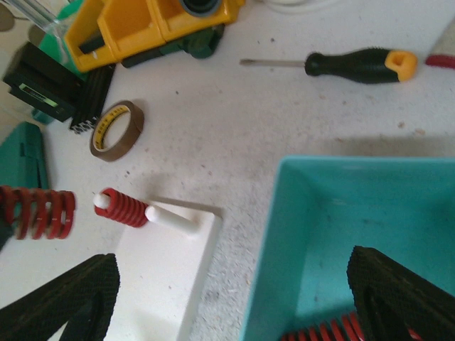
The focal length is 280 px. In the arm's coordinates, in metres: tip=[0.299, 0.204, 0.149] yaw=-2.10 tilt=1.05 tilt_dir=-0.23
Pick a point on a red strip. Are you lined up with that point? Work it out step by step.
Red strip: pixel (443, 60)
Spot straight below the gripper: (319, 295)
Offset right in the image ≈ 0.129 m
Offset up in the image ≈ 0.167 m
Image right, in the arm's axes = (cos(yaw), sin(yaw)) = (cos(-2.10), sin(-2.10)) = (-0.505, -0.863)
Image up, in the arm's axes = (-sin(yaw), cos(yaw)) = (0.863, -0.505)
Move = offset right × image right + offset up × image up = 0.129 × (-0.505, -0.863) + 0.167 × (0.863, -0.505) = (0.079, -0.196) m
Target = tip + move = (0.299, 0.204) + (0.079, -0.196) = (0.378, 0.008) m
Distance to move = √(0.079² + (-0.196)²) = 0.211 m
Lined up (within 0.02 m)? 0.211 ≥ 0.02, so no
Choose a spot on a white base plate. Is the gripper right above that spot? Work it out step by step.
White base plate: pixel (163, 261)
Spot straight below the gripper: (319, 295)
Offset right in the image ≈ -0.143 m
Offset up in the image ≈ 0.036 m
Image right, in the arm's axes = (cos(yaw), sin(yaw)) = (cos(-2.10), sin(-2.10)) = (-0.505, -0.863)
Image up, in the arm's axes = (-sin(yaw), cos(yaw)) = (0.863, -0.505)
Move = offset right × image right + offset up × image up = -0.143 × (-0.505, -0.863) + 0.036 × (0.863, -0.505) = (0.103, 0.105) m
Target = tip + move = (0.299, 0.204) + (0.103, 0.105) = (0.402, 0.309) m
Distance to move = √(0.103² + 0.105²) = 0.147 m
Lined up (within 0.02 m)? 0.147 ≥ 0.02, so no
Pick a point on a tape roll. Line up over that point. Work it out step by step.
Tape roll: pixel (112, 153)
Spot straight below the gripper: (319, 295)
Offset right in the image ≈ -0.259 m
Offset up in the image ≈ 0.197 m
Image right, in the arm's axes = (cos(yaw), sin(yaw)) = (cos(-2.10), sin(-2.10)) = (-0.505, -0.863)
Image up, in the arm's axes = (-sin(yaw), cos(yaw)) = (0.863, -0.505)
Move = offset right × image right + offset up × image up = -0.259 × (-0.505, -0.863) + 0.197 × (0.863, -0.505) = (0.301, 0.124) m
Target = tip + move = (0.299, 0.204) + (0.301, 0.124) = (0.600, 0.328) m
Distance to move = √(0.301² + 0.124²) = 0.326 m
Lined up before the move (within 0.02 m)? 0.326 ≥ 0.02, so no
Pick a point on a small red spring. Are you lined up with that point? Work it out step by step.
Small red spring: pixel (38, 212)
Spot straight below the gripper: (319, 295)
Offset right in the image ≈ -0.106 m
Offset up in the image ≈ 0.033 m
Image right, in the arm's axes = (cos(yaw), sin(yaw)) = (cos(-2.10), sin(-2.10)) = (-0.505, -0.863)
Image up, in the arm's axes = (-sin(yaw), cos(yaw)) = (0.863, -0.505)
Move = offset right × image right + offset up × image up = -0.106 × (-0.505, -0.863) + 0.033 × (0.863, -0.505) = (0.082, 0.075) m
Target = tip + move = (0.299, 0.204) + (0.082, 0.075) = (0.381, 0.279) m
Distance to move = √(0.082² + 0.075²) = 0.111 m
Lined up (within 0.02 m)? 0.111 ≥ 0.02, so no
